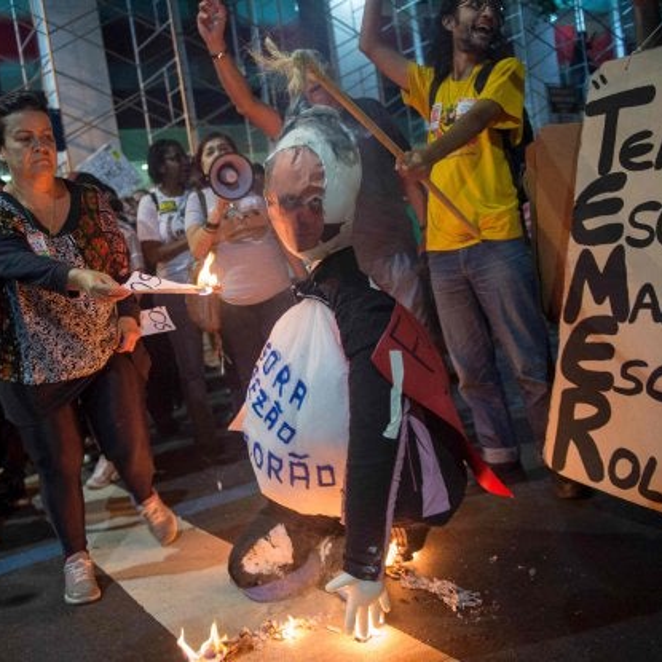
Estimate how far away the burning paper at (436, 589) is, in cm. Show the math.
Edge pixels: (390, 568), (477, 608)
True size ≈ 32.6 cm
Apparent size = √((477 − 390)² + (608 − 568)²) = 96 px
Focal length ≈ 750 px
Distance from the camera = focal length × true size ÷ apparent size = 750 × 32.6 ÷ 96 = 254.7 cm
